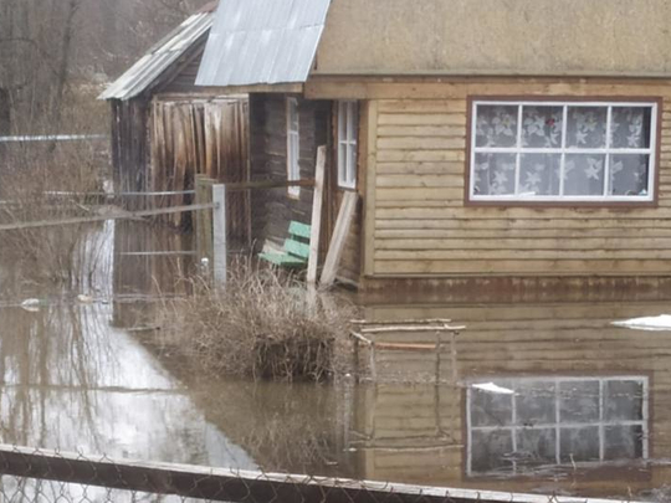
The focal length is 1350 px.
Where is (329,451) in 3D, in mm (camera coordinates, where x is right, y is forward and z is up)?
(-39, 9485, -1404)

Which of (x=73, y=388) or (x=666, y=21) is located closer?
(x=73, y=388)

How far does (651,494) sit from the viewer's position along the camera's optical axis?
838 cm

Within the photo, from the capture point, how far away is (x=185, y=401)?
11.0m

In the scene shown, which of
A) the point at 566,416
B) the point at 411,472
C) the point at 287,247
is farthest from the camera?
the point at 287,247

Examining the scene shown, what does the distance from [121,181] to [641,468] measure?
70.8 feet

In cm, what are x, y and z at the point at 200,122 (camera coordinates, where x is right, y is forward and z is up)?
(-243, 2438, 233)

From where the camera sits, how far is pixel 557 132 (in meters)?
17.0

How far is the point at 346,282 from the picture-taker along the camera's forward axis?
57.4ft

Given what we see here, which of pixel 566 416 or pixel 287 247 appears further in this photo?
pixel 287 247

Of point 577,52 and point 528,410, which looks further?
point 577,52

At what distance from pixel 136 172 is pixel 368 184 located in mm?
12597

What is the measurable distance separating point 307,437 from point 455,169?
750cm

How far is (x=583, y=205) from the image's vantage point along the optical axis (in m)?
17.0

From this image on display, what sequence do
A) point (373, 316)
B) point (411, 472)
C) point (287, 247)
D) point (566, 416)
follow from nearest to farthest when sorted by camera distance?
1. point (411, 472)
2. point (566, 416)
3. point (373, 316)
4. point (287, 247)

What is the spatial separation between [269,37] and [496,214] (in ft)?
12.6

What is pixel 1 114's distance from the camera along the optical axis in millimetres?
35597

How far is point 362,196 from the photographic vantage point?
16.8 metres

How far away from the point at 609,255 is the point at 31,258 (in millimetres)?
7588

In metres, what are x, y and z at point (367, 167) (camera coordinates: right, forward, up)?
(0.39, 16.61, 1.04)

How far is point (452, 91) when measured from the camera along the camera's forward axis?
1657 cm

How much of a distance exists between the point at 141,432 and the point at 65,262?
784cm

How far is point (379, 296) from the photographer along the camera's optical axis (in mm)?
16668
